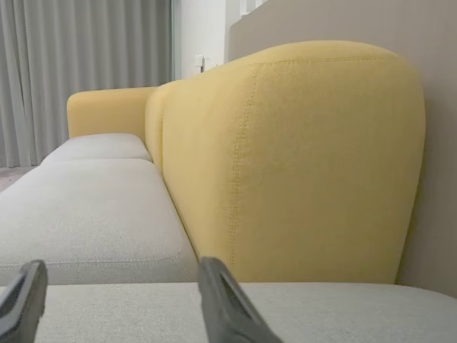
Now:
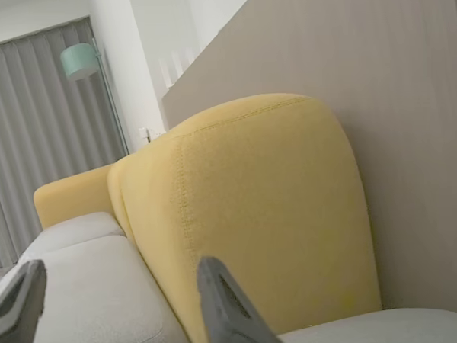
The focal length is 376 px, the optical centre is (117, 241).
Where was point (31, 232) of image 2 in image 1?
[56, 138]
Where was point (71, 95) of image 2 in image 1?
[131, 0]
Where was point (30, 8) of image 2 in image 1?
out of view
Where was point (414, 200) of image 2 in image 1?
out of view
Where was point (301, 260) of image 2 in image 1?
[336, 220]
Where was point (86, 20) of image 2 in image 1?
out of view
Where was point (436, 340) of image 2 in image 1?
[446, 318]
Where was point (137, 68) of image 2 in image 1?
out of view
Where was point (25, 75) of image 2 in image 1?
out of view
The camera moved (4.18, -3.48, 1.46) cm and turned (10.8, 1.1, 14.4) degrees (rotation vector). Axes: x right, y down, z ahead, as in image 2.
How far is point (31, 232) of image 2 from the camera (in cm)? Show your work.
Match in image 1: (56, 138)
Lens distortion: small
Corrected for the turn = (56, 138) rotated by (-10.8, -1.1, -14.4) degrees = (36, 229)
Shift in x = 36 - 31 = 5 px, too small to triangulate
Depth: about 387.6 cm
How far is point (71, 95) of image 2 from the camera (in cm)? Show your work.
Match in image 1: (131, 0)
Lens distortion: small
Corrected for the turn = (131, 0) rotated by (-10.8, -1.1, -14.4) degrees = (76, 94)
Shift in x = 76 - 71 = 5 px, too small to triangulate
Depth: about 370.2 cm
